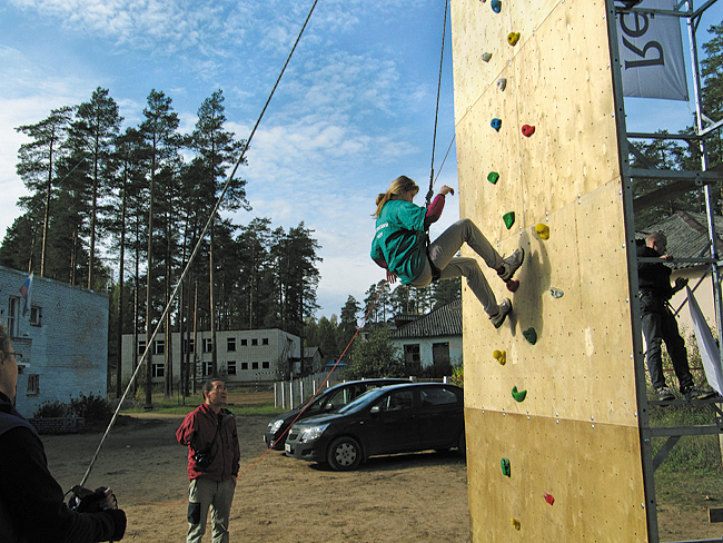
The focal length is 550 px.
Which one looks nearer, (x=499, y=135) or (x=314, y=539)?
(x=499, y=135)

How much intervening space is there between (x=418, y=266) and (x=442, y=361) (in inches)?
1502

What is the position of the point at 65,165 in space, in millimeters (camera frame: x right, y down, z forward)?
(-18235, -6534, 33750)

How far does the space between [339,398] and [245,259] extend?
29.3m

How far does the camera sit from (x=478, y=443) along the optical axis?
550 centimetres

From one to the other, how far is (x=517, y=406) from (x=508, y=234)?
1.51 m

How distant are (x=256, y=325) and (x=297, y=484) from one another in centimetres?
6340

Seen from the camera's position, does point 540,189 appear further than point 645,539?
Yes

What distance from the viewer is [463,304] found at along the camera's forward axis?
19.9ft

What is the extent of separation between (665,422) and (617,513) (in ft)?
28.6

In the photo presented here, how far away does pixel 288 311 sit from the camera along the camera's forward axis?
69.7m

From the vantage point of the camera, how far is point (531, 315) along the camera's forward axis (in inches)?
176

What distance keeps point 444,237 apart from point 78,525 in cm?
308

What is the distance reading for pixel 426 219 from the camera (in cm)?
414

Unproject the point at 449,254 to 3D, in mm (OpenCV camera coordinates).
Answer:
(696, -136, 4320)

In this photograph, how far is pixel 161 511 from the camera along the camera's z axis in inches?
335

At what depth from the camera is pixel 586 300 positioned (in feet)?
12.0

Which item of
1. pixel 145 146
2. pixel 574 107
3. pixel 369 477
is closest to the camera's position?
pixel 574 107

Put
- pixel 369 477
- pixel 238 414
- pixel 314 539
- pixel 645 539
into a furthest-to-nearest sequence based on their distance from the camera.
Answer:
pixel 238 414
pixel 369 477
pixel 314 539
pixel 645 539

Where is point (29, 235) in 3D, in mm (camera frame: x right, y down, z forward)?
(-29502, -3212, 48750)

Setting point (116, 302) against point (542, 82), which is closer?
point (542, 82)

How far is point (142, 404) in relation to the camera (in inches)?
1293

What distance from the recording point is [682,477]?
8.69 meters
